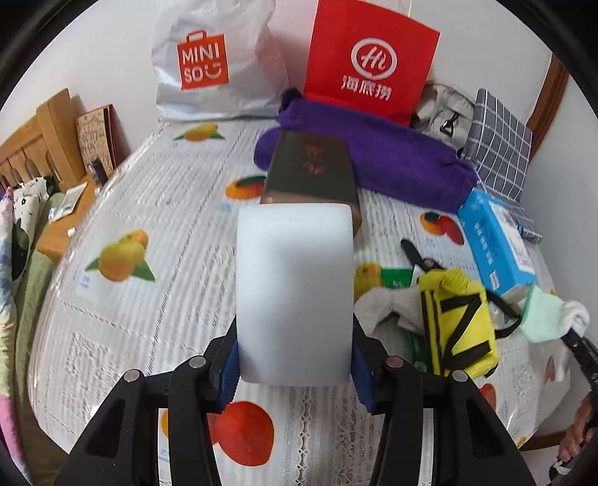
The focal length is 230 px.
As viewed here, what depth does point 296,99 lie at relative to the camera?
0.347 m

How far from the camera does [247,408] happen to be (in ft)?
0.443

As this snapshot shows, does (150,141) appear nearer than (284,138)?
No

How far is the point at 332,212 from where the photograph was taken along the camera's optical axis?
96 millimetres

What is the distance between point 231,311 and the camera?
173 mm

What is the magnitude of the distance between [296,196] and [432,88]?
450 millimetres

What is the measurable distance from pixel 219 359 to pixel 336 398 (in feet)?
0.368

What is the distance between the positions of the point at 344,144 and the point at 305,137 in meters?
0.043

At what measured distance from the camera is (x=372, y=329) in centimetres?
17.5

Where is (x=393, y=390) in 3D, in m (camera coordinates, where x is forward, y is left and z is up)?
(0.062, -0.033, -0.043)

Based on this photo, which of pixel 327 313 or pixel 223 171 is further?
pixel 223 171

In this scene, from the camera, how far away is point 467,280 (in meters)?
0.153

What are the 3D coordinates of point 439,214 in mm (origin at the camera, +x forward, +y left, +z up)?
(282, -210, 67)

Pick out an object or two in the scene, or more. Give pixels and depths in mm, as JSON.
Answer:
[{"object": "white foam block", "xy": [294, 295], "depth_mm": 92}]

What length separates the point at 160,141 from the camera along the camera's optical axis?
29.3 cm

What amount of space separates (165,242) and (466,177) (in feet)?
1.525

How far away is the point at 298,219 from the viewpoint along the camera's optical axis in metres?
0.096

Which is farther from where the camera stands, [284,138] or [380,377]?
[284,138]
